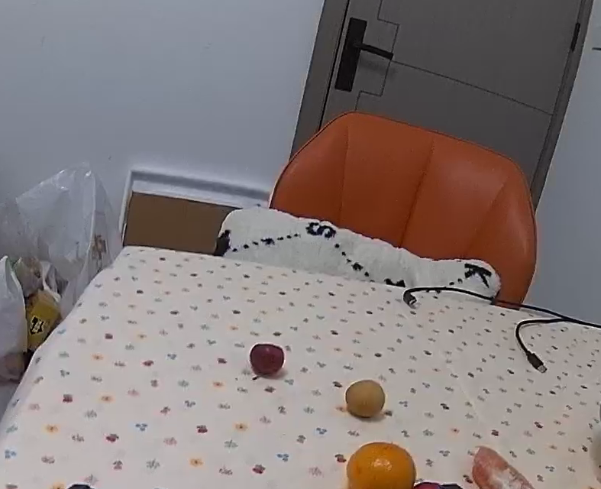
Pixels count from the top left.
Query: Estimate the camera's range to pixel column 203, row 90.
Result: Approximately 1.70 m
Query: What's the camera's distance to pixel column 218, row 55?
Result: Approximately 1.67 m
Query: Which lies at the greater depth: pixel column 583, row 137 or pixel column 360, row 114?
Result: Pixel column 583, row 137
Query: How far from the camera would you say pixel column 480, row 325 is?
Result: Approximately 0.59 m
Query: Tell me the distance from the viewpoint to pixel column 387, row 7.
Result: Approximately 1.65 m
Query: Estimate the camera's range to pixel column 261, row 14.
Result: Approximately 1.64 m
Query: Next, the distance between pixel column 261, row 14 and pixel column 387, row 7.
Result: Approximately 0.38 m
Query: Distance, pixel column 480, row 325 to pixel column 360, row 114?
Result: Approximately 0.57 m
